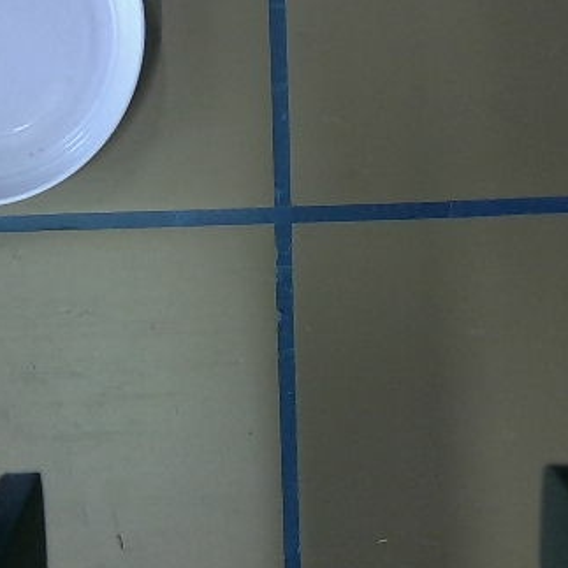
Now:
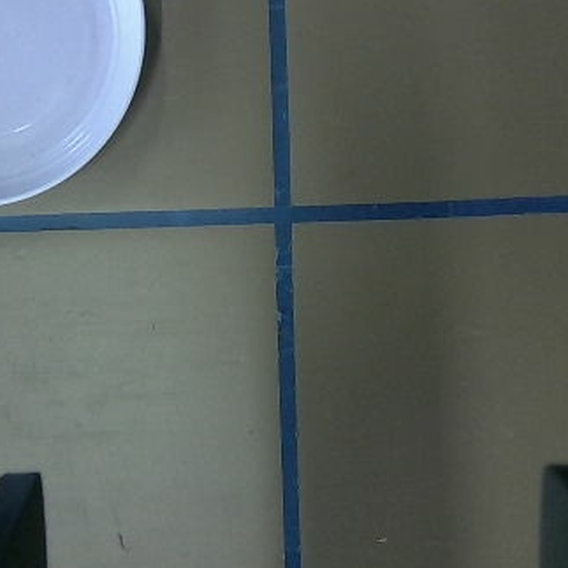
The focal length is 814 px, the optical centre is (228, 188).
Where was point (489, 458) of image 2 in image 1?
[489, 458]
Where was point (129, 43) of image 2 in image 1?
[128, 42]
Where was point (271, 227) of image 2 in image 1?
[271, 228]
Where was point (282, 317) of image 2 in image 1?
[282, 317]
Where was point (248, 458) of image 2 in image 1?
[248, 458]
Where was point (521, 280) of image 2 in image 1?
[522, 281]
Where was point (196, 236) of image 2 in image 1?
[195, 236]
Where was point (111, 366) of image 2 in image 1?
[111, 367]
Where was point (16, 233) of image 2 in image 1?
[15, 233]
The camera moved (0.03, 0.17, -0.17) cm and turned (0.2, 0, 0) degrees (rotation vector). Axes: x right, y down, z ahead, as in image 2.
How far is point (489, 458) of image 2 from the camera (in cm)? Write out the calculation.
Match in image 1: (489, 458)
Lens distortion: small
Corrected for the turn = (489, 458) rotated by (-0.2, 0, 0) degrees = (489, 461)
Parallax in y = 461 - 458 = 3 px, too small to triangulate
Depth ≈ 48.4 cm
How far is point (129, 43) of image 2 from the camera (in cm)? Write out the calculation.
Match in image 1: (128, 42)
Lens distortion: small
Corrected for the turn = (128, 42) rotated by (-0.2, 0, 0) degrees = (128, 45)
Parallax in y = 45 - 43 = 2 px, too small to triangulate
Depth ≈ 46.3 cm
